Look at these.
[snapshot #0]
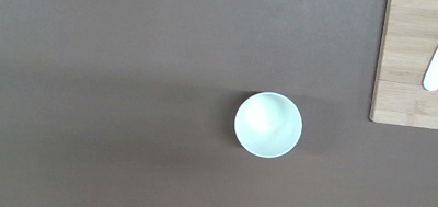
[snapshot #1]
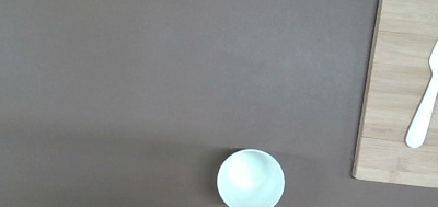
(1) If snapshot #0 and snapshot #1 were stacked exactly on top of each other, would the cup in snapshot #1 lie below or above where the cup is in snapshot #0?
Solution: Below.
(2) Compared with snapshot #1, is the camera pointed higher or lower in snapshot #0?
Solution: Lower.
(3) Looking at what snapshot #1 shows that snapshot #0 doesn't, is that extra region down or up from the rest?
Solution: Up.
